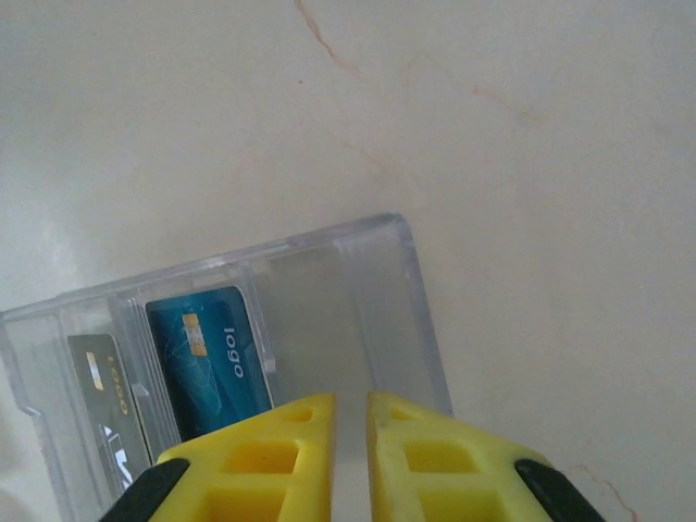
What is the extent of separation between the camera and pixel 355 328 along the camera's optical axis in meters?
0.13

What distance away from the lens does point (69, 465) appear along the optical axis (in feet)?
0.49

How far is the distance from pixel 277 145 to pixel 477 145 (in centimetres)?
6.6

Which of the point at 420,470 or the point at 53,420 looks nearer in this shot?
the point at 420,470

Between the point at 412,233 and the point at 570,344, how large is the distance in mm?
66

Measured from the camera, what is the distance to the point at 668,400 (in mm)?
144

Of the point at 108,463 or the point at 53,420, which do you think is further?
the point at 53,420

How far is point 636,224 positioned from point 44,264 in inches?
7.95

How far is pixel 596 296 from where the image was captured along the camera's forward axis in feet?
0.47

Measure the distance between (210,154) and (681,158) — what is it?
0.16m

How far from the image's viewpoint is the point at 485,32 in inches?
5.47

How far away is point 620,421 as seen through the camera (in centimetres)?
14.5

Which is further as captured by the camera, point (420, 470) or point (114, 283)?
point (114, 283)

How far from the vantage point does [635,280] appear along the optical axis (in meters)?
0.14

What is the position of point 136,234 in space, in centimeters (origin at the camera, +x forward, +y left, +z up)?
(14.5, 7.1, 0.9)

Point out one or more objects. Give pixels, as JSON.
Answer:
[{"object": "clear box", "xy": [327, 283]}]

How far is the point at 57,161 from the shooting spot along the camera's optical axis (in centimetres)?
14.4

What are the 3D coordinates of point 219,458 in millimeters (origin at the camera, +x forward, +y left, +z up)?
(65, 20, -30)
